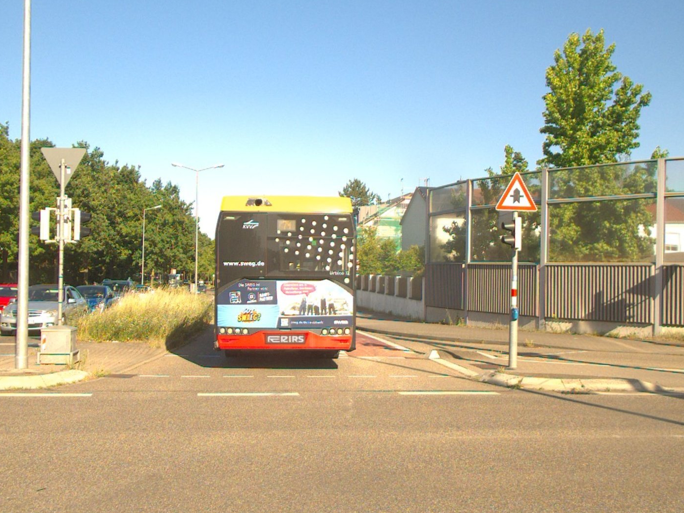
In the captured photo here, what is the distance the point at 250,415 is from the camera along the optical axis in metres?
9.55

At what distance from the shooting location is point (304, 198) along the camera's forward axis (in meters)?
13.9

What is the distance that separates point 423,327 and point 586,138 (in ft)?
30.3

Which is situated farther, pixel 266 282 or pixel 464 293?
pixel 464 293

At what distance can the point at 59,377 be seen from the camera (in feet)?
39.6

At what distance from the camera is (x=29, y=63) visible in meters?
12.2

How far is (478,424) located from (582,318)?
18.6 metres

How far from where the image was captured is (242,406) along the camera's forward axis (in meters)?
10.2

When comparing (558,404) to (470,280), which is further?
(470,280)

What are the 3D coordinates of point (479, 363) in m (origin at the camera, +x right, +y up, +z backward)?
(2.91, -2.16, -16.96)

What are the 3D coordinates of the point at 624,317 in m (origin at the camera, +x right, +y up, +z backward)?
(8.94, -1.85, -25.64)

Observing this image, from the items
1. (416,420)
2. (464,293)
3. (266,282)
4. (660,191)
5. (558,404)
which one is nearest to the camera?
(416,420)

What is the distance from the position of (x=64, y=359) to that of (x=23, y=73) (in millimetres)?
5129

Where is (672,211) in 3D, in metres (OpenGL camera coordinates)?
(10.12, 1.31, -24.85)

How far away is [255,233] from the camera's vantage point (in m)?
13.6

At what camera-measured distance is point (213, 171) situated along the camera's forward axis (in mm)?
50949

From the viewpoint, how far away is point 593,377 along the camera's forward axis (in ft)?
46.7

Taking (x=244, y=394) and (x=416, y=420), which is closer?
(x=416, y=420)

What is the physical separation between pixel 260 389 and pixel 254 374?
228 cm

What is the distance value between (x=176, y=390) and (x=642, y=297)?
58.8ft

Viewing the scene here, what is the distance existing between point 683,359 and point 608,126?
12.7m

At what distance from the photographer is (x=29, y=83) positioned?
12.2m

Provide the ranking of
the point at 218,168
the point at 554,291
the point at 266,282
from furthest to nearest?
the point at 218,168, the point at 554,291, the point at 266,282
